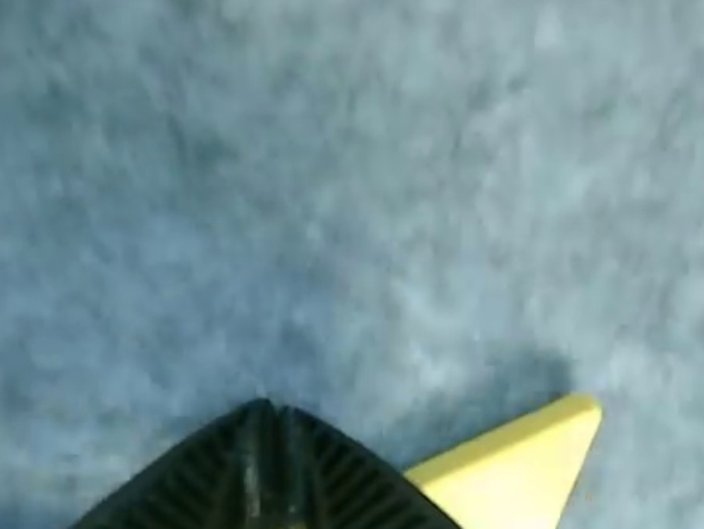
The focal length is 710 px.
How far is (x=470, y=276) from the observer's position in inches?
4.57

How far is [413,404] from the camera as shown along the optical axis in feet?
0.39

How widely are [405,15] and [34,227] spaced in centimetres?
6.8

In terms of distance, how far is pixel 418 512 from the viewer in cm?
9.4

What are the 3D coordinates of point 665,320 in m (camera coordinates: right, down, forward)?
(0.051, 0.009, 0.118)

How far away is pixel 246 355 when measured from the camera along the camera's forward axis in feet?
0.38

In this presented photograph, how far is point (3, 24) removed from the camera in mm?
110

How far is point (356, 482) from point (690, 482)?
6.0cm

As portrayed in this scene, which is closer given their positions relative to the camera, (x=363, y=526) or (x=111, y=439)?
(x=363, y=526)

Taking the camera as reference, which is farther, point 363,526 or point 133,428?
point 133,428

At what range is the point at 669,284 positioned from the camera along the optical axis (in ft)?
0.38

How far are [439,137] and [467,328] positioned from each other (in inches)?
1.23

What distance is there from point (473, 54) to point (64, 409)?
8.8 cm

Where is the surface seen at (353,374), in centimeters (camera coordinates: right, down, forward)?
(0.0, 1.8, 11.8)

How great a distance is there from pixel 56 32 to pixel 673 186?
99mm

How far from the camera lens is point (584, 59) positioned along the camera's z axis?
11.3 centimetres

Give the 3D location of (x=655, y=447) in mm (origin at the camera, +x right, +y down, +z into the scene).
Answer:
(50, 30, 120)

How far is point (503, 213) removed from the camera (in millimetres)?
115

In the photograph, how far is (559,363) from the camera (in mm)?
118
